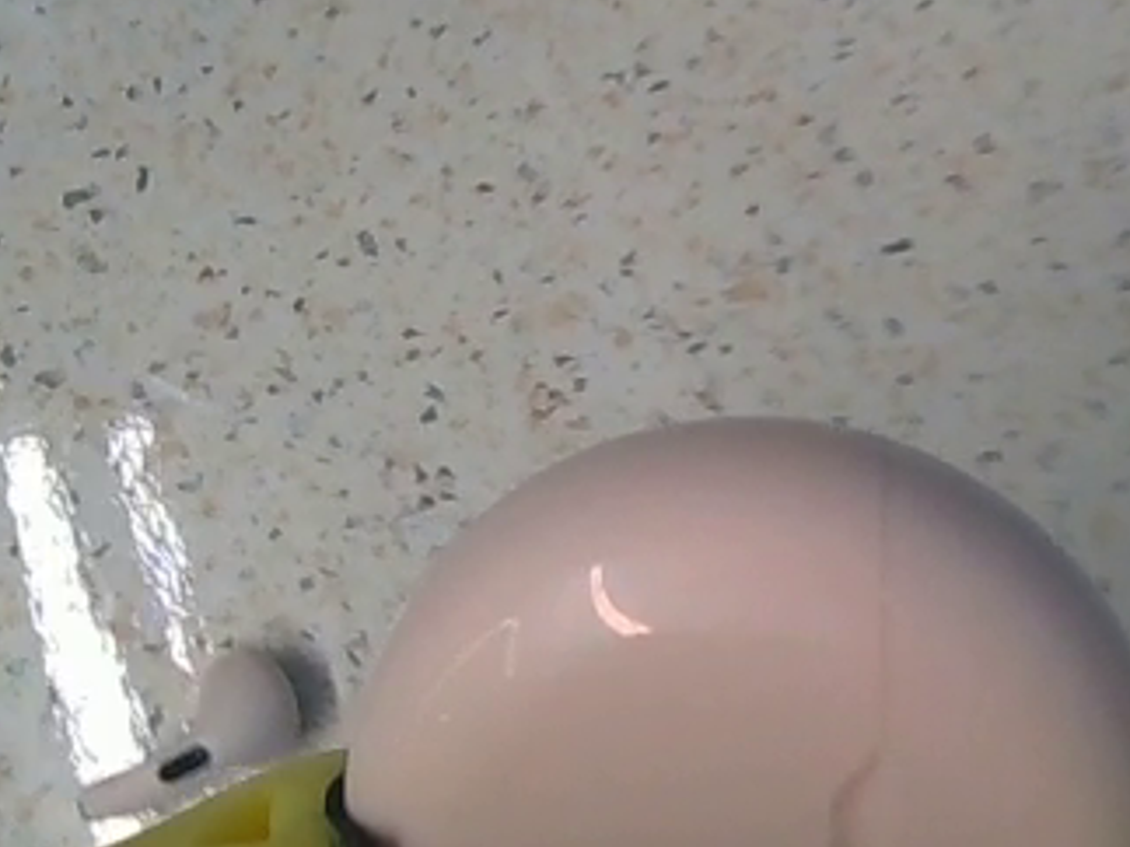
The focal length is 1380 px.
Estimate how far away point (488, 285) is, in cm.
21.1
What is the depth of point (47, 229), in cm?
21.4
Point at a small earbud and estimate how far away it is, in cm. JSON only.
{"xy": [250, 708], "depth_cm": 18.9}
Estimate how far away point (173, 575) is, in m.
0.201
